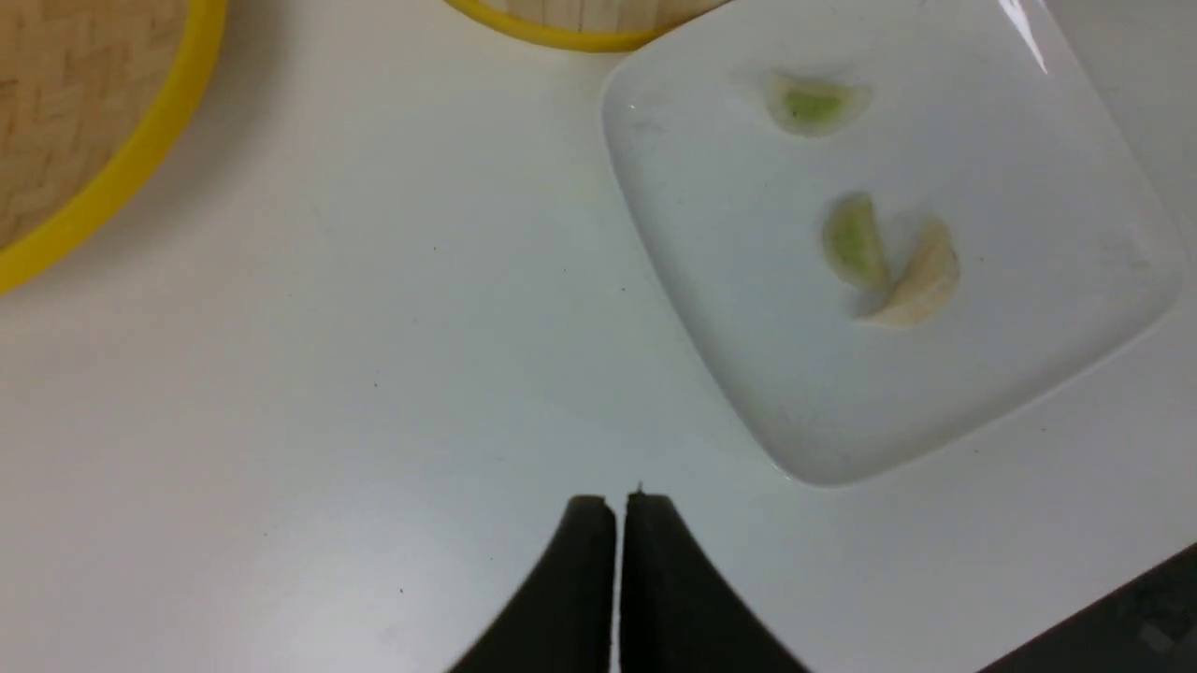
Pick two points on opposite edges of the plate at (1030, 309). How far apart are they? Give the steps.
Physical span ≈ 23.8 cm
Edge pixels: (676, 311), (1090, 86)
Apparent span = √((1090 − 676)² + (311 − 86)²) = 471 px
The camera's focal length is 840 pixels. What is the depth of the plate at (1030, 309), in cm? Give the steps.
Depth = focal length × physical span / apparent span = 840 × 23.8 / 471 = 42.4 cm
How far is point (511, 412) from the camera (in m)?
0.398
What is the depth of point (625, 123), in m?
0.405
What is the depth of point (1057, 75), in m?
0.429
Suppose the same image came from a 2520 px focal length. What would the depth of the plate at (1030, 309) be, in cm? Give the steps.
Depth = focal length × physical span / apparent span = 2520 × 23.8 / 471 = 127.3 cm
